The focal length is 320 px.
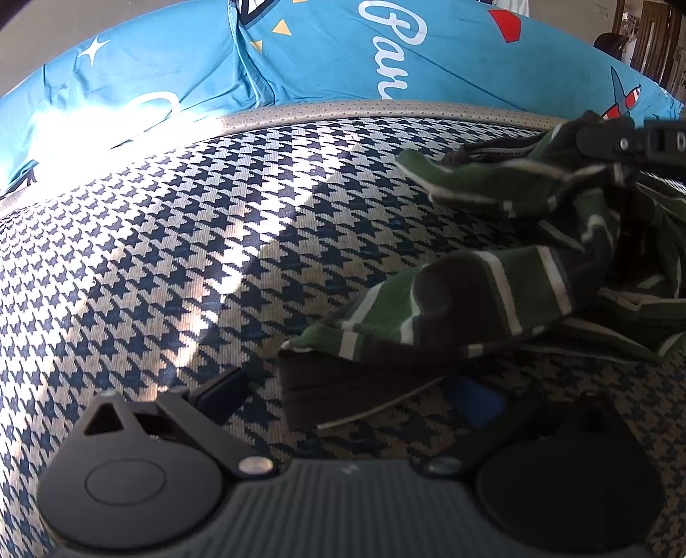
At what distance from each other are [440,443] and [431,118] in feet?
1.08

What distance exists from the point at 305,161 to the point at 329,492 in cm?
24.2

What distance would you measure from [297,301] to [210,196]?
0.395 feet

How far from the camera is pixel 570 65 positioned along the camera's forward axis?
0.31 m

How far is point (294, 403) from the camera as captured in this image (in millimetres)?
133

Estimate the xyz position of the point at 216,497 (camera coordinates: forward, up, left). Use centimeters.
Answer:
(4.8, -3.9, 2.6)

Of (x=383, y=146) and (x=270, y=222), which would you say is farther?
(x=383, y=146)

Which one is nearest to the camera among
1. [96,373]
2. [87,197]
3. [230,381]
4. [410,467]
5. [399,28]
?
[410,467]

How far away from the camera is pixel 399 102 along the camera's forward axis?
0.31 m

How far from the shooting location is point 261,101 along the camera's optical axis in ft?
0.94

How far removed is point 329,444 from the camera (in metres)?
0.13

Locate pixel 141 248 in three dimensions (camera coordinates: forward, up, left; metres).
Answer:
(0.190, 0.032, 0.148)

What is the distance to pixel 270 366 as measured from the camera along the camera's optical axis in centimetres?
14.9

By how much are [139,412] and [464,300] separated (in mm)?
125

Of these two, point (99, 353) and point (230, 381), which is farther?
point (99, 353)

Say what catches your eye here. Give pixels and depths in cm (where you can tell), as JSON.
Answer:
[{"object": "houndstooth mattress", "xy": [172, 258], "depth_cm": 18.5}, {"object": "green striped garment", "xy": [493, 275]}]

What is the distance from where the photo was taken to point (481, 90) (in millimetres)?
326

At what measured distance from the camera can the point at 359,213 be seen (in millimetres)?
210
